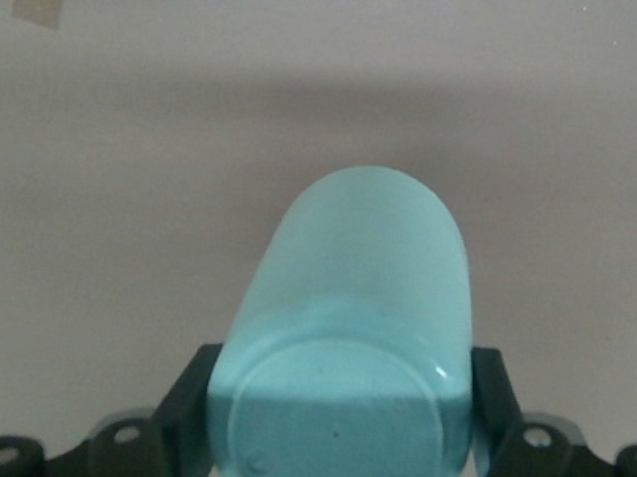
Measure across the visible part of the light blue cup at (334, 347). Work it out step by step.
Physical size ≈ 5.0 cm
Edge pixels: (224, 346), (467, 350)
Size in the image = √((467 − 224)² + (350 − 346)²) = 243 px
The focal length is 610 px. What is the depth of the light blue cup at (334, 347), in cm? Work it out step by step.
Depth = focal length × physical size ÷ size in the image = 610 × 5.0 ÷ 243 = 12.6 cm
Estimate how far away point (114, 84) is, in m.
0.405
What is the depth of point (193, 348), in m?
0.465
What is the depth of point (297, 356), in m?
0.117
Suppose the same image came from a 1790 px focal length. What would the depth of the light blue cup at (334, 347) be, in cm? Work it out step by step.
Depth = focal length × physical size ÷ size in the image = 1790 × 5.0 ÷ 243 = 36.8 cm
